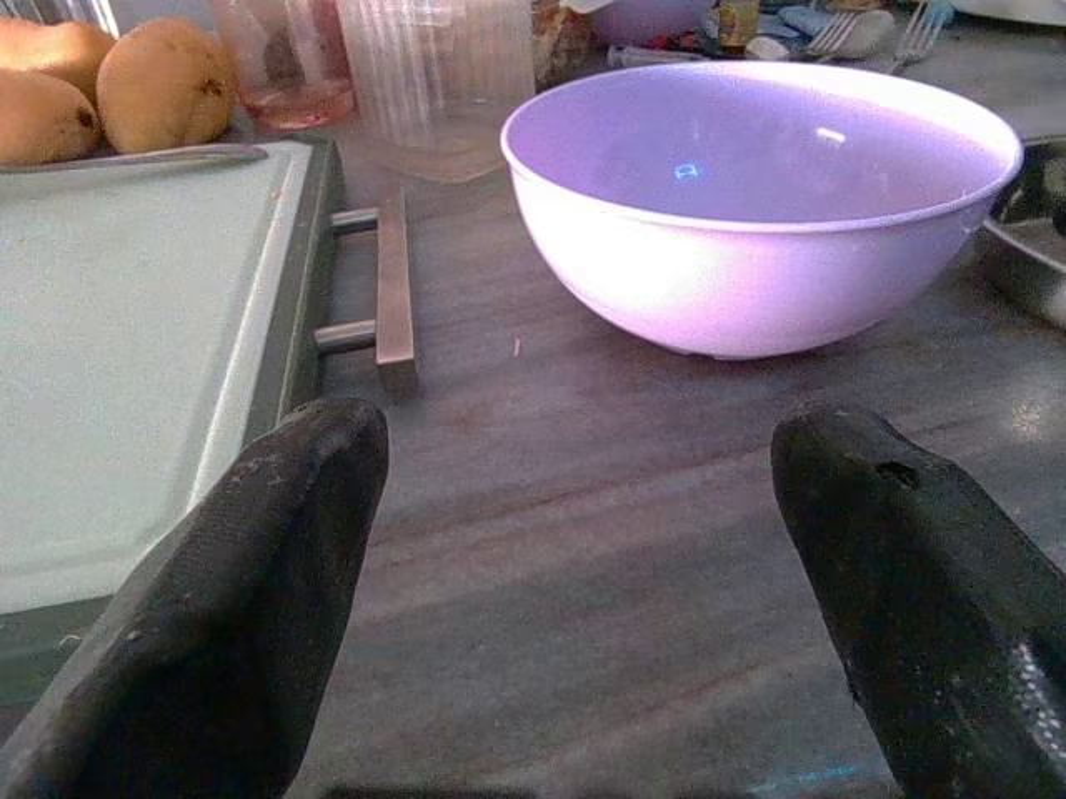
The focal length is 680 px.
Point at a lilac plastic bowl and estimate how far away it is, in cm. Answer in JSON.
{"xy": [757, 208], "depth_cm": 24.1}
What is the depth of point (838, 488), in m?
0.081
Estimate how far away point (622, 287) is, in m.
0.164
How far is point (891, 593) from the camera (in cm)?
7.0
